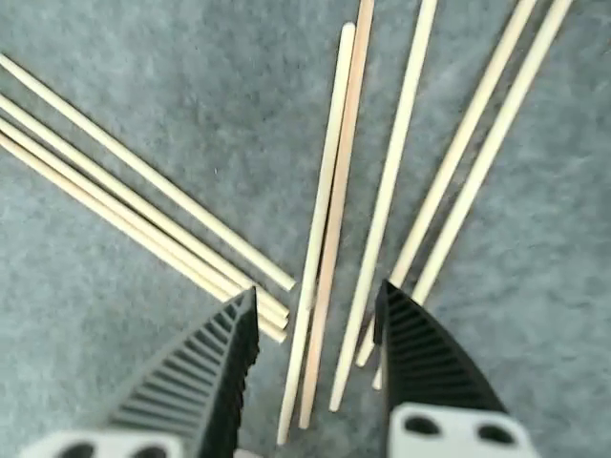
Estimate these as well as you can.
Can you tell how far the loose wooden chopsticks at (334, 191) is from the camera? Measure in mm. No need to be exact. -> 150 millimeters
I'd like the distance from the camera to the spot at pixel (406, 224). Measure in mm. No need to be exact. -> 151 millimeters
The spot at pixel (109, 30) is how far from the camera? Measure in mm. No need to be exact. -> 142 millimeters
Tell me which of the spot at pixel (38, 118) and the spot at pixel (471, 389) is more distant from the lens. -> the spot at pixel (38, 118)
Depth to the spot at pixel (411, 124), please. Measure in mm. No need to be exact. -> 141 millimeters
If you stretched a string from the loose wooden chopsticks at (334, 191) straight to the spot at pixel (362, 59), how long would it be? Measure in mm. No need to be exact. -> 43 millimeters
